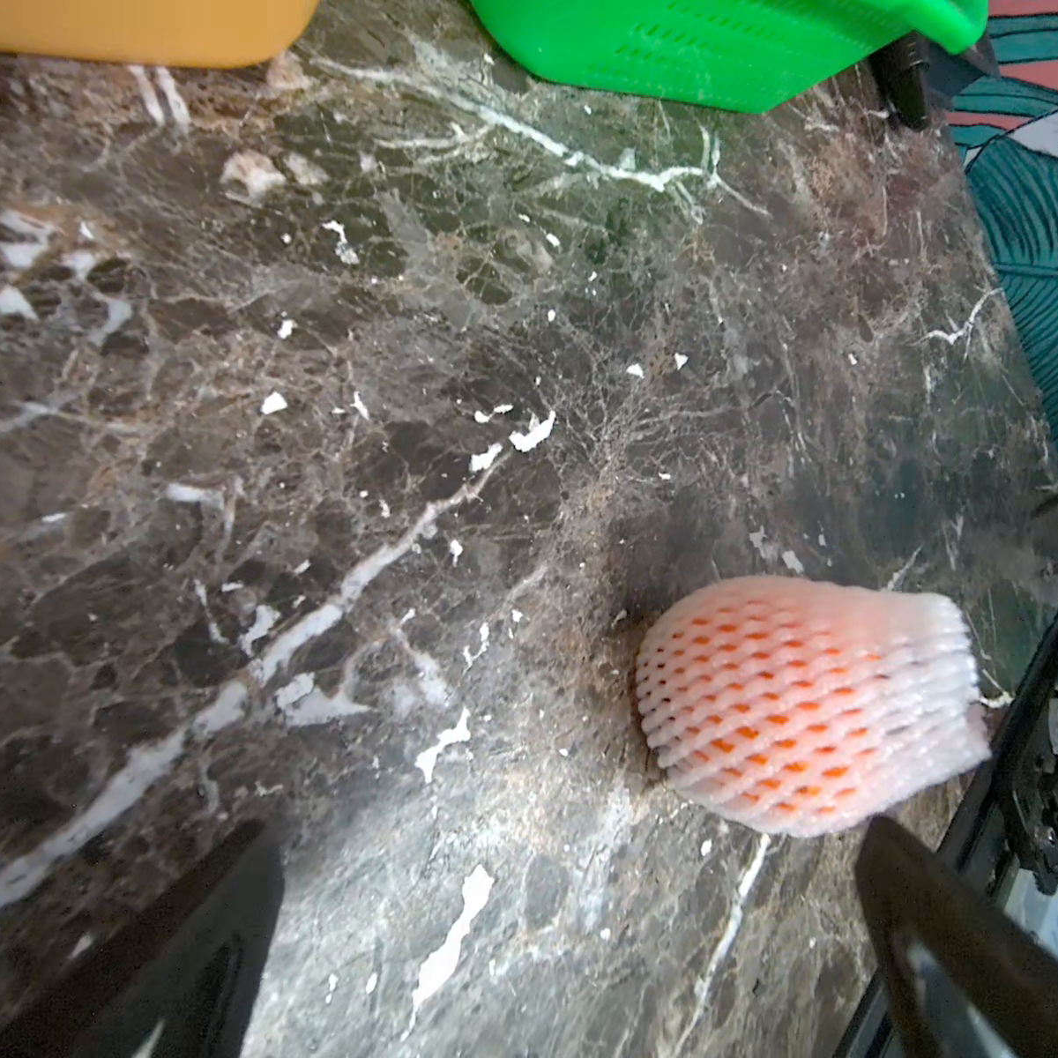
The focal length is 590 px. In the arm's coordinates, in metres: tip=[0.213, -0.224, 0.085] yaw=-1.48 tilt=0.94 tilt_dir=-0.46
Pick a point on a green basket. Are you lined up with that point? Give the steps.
Green basket: pixel (721, 53)
Where the gripper would land, going straight down: (398, 794)
Gap right in the image: about 0.092 m
Gap up in the image: about 0.249 m
Image right, in the arm's axes = (cos(yaw), sin(yaw)) = (cos(-1.48), sin(-1.48)) = (0.091, -0.996)
Image up, in the arm's axes = (-sin(yaw), cos(yaw)) = (0.996, 0.091)
Move = gap right * image right + gap up * image up = 0.092 * (0.091, -0.996) + 0.249 * (0.996, 0.091) = (0.256, -0.069) m
New position = tip + move = (0.213, -0.224) + (0.256, -0.069) = (0.469, -0.293) m
Length of the move = sqrt(0.256^2 + (-0.069)^2) = 0.265 m
Lined up (within 0.02 m)? 0.265 >= 0.02, so no
